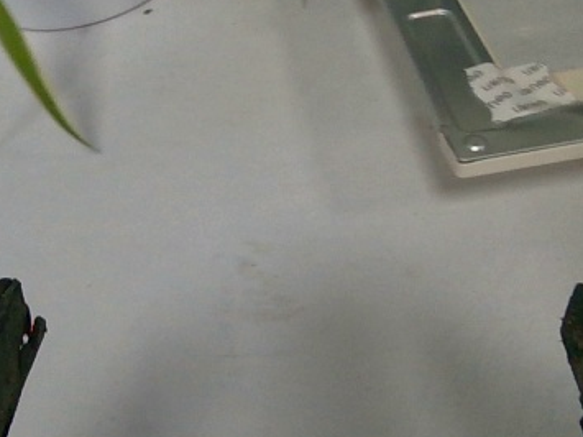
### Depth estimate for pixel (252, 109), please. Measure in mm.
304 millimetres

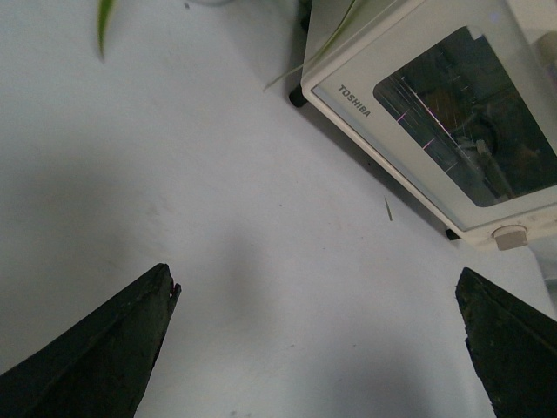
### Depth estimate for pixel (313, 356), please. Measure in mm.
234 millimetres

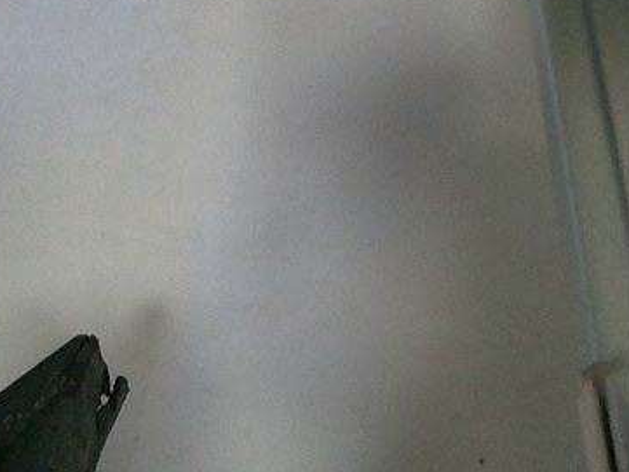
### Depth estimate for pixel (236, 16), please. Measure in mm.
149 millimetres

